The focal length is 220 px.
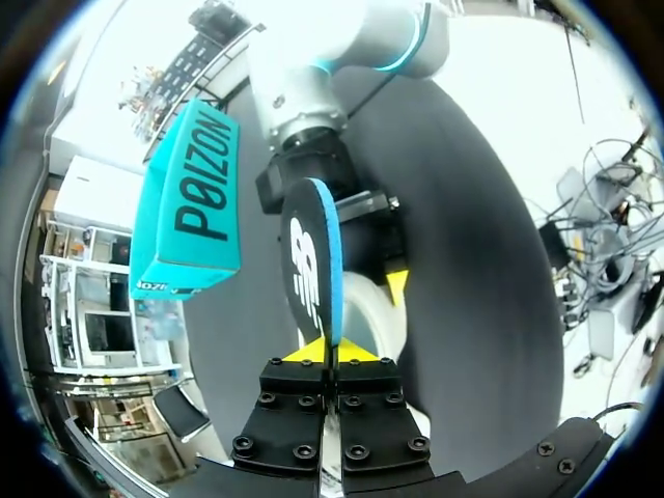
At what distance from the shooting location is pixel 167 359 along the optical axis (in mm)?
1854

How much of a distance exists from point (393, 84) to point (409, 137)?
126 mm

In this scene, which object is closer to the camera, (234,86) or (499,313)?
(499,313)

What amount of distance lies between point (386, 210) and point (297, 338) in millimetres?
206

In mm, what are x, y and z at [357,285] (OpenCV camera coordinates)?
(20, 26, 178)

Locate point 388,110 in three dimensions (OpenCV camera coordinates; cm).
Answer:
(8.3, -21.4, 26.8)

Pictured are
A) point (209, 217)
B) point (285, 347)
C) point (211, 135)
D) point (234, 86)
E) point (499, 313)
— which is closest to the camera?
point (499, 313)

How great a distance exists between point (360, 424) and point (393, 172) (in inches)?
10.27

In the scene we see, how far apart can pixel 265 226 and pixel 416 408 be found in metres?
0.339

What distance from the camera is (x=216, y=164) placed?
36.4 centimetres

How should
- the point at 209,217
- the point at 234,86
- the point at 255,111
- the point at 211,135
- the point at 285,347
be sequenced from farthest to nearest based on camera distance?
the point at 234,86
the point at 255,111
the point at 211,135
the point at 209,217
the point at 285,347

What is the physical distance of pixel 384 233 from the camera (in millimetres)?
201

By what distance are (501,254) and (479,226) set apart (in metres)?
0.039

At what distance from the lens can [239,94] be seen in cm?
211.6

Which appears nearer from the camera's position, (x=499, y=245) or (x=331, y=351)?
(x=331, y=351)

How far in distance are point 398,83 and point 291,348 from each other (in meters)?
0.444

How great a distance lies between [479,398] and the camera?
162mm

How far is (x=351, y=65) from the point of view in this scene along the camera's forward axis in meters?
0.320

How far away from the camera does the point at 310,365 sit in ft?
0.274

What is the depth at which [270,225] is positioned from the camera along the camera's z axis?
1.106 feet

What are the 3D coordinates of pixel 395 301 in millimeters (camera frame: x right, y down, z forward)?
(60, 45, 201)

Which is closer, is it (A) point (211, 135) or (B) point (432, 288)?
(B) point (432, 288)

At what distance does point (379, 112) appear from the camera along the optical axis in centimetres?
27.5
